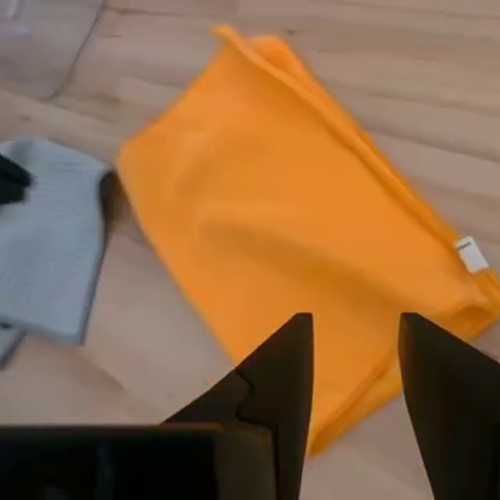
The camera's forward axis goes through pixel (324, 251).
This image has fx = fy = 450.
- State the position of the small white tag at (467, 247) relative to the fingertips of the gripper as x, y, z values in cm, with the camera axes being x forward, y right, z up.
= (17.1, 8.3, 2.3)
